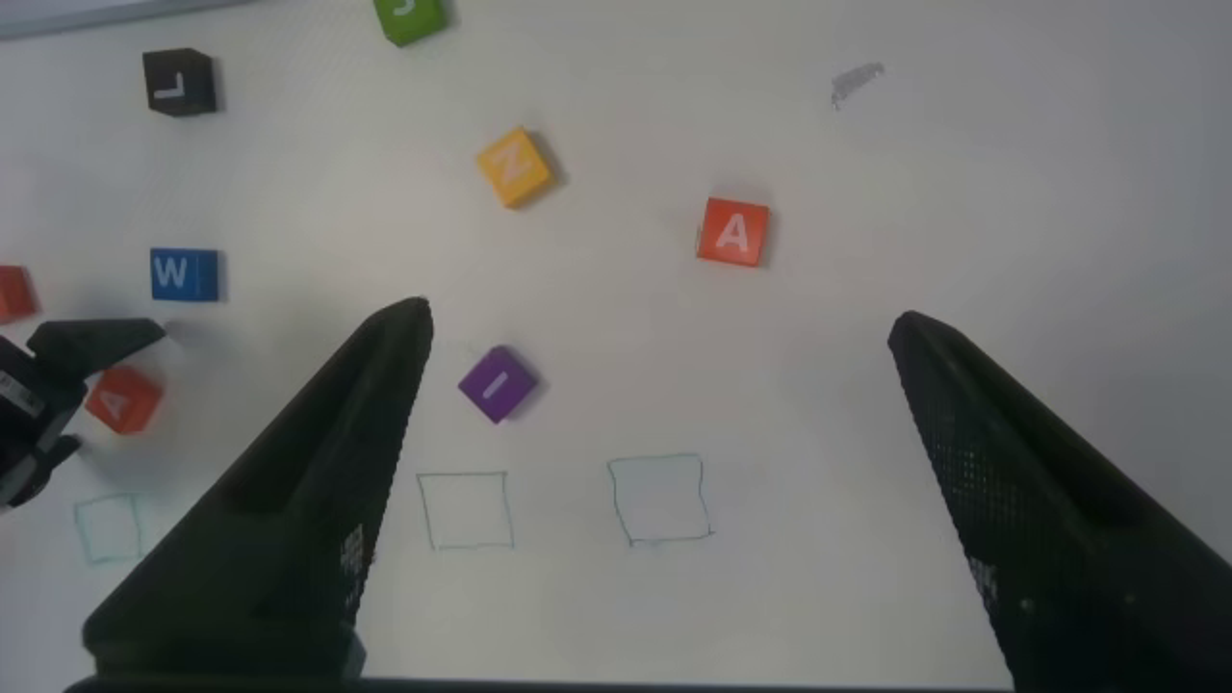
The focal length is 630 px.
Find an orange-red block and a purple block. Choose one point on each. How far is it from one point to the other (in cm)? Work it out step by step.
Orange-red block: pixel (126, 395), depth ≈ 35.9 cm
Purple block: pixel (497, 384), depth ≈ 32.8 cm
Offset in the image plane ≈ 22.2 cm
Depth offset = 35.9 − 32.8 = 3.1 cm
Distance = √(offset in the image plane² + depth offset²) = √(22.2² + 3.1²) = 22.4 cm
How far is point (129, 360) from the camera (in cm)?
37.3
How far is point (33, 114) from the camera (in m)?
0.361
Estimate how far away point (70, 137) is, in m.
0.360
